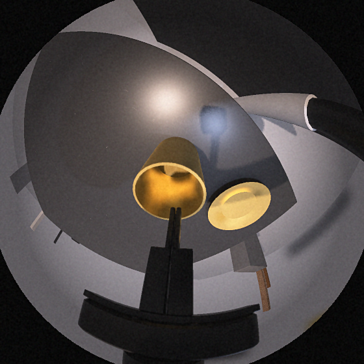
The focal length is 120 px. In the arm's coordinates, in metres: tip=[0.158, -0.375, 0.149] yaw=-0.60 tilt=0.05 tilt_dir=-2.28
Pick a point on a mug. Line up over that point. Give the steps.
Mug: pixel (171, 180)
Where the gripper would land: (180, 166)
Gap right in the image ≈ -0.019 m
Gap up in the image ≈ -0.025 m
Image right, in the arm's axes = (cos(yaw), sin(yaw)) = (cos(-0.60), sin(-0.60)) = (0.825, -0.565)
Image up, in the arm's axes = (-sin(yaw), cos(yaw)) = (0.565, 0.825)
Move = gap right · image right + gap up · image up = -0.019 · (0.825, -0.565) + (-0.025) · (0.565, 0.825) = (-0.030, -0.010) m
Target = tip + move = (0.158, -0.375) + (-0.030, -0.010) = (0.128, -0.385) m
Length of the move = √((-0.030)² + (-0.010)²) = 0.032 m
Lined up before moving (within 0.02 m)? 0.032 ≥ 0.02, so no
